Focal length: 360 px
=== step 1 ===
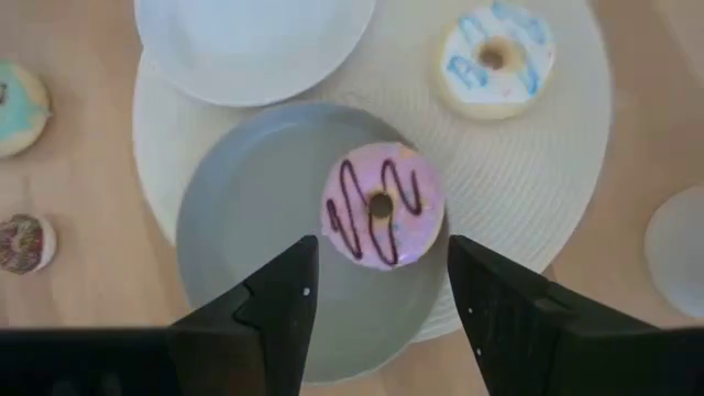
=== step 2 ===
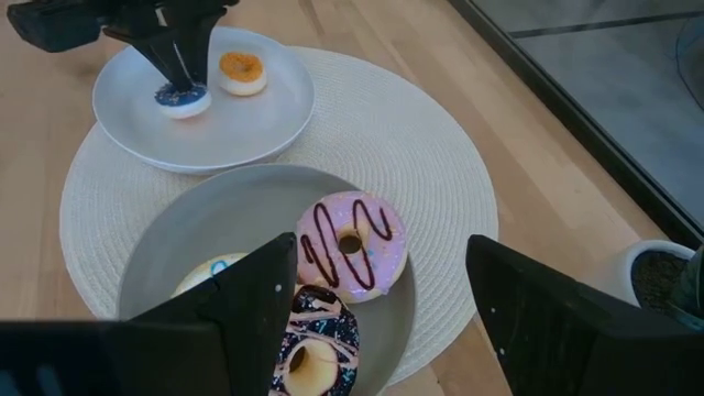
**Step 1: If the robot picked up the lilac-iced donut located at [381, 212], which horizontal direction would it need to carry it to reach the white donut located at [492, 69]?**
right

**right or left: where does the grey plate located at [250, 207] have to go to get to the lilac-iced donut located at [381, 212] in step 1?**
right

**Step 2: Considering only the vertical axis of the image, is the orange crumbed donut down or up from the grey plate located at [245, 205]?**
up

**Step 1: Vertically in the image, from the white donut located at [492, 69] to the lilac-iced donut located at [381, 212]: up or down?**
down

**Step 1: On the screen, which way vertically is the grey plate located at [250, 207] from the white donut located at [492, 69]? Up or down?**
down

